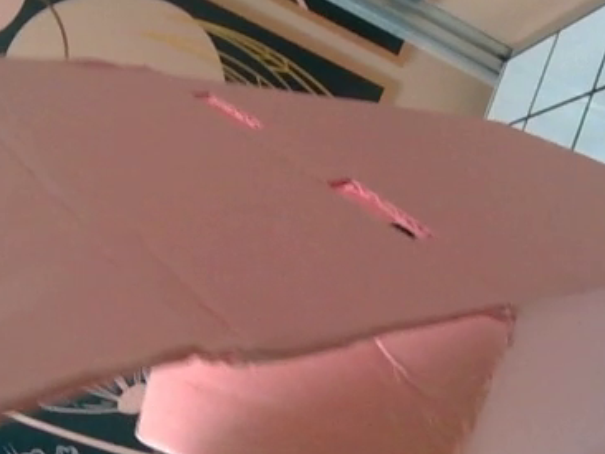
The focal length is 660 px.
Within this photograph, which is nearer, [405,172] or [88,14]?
[405,172]

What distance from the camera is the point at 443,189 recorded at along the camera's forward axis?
0.127 meters

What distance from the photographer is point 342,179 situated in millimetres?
114

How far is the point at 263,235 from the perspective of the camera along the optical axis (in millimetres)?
83

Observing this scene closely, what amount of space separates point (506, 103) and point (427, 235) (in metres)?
0.680

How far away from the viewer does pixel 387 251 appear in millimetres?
89

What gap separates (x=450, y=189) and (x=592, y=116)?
1.604 feet

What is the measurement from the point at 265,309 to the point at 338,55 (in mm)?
784

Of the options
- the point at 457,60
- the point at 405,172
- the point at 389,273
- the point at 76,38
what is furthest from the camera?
the point at 457,60

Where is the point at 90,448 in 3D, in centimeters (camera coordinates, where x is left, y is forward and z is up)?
(24.1, 72.2, -25.1)

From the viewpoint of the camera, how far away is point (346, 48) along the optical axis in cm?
82.0

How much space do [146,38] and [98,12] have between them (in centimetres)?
6.0

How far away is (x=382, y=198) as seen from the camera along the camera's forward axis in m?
0.110

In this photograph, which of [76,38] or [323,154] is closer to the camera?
[323,154]

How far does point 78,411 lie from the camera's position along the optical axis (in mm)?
722

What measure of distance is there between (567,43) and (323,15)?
29.6cm

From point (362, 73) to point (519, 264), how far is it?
75.1 centimetres

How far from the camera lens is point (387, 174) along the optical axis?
12.5 centimetres

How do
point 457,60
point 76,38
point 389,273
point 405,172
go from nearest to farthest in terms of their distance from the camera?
point 389,273 < point 405,172 < point 76,38 < point 457,60

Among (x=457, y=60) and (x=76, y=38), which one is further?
(x=457, y=60)

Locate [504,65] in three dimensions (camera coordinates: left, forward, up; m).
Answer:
(-0.239, 0.784, 0.191)

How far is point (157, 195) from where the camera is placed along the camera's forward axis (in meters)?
0.086

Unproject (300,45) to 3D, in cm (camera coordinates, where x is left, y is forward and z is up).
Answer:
(0.3, 80.8, 22.0)
